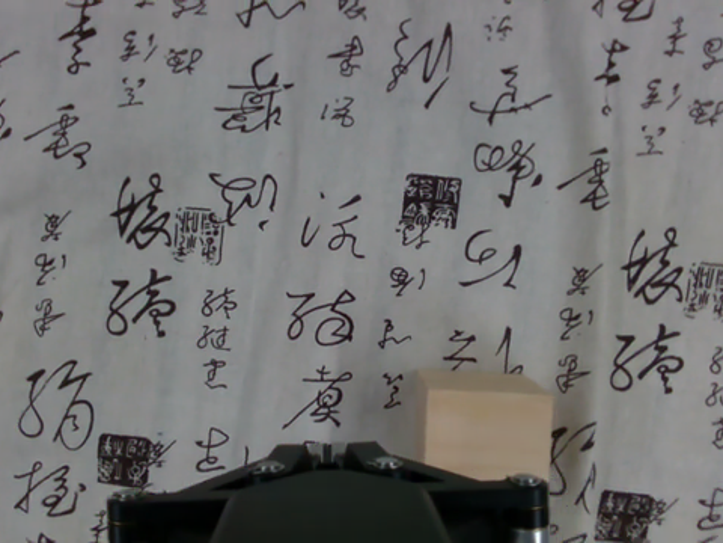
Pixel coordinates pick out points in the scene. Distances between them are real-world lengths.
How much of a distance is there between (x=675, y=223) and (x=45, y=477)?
1.258ft

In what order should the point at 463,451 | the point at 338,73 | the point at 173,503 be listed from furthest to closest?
the point at 338,73 > the point at 463,451 > the point at 173,503

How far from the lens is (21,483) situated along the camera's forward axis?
38.6cm

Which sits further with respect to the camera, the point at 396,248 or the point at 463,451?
the point at 396,248

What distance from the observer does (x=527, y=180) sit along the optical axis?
381 millimetres

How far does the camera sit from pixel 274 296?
0.385 m

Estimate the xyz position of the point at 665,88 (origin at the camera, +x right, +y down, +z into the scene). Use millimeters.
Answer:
(165, -100, 381)

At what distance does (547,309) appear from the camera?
38.5 centimetres

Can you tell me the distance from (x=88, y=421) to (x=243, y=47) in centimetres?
23.0

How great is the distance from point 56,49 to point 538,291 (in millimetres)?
303

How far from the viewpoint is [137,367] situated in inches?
15.18

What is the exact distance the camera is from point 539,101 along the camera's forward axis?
38.0 cm

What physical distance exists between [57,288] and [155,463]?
0.115m

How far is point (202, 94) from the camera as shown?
0.380 metres

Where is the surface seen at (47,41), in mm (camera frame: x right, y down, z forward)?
(-177, -129, 379)

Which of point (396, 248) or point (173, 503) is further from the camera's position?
point (396, 248)

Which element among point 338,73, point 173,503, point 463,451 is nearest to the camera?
point 173,503

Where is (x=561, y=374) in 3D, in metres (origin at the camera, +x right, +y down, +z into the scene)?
(0.111, 0.058, 0.385)

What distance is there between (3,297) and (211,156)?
145 mm

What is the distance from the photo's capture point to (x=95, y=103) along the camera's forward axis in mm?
380

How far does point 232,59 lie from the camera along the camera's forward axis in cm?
38.0

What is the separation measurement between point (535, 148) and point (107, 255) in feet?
0.814

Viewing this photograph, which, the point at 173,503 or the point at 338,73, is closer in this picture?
the point at 173,503
